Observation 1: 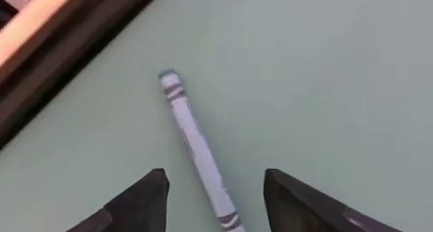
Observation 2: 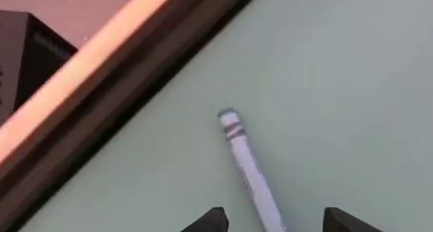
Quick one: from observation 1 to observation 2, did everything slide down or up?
down
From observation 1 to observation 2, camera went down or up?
up
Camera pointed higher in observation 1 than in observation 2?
no
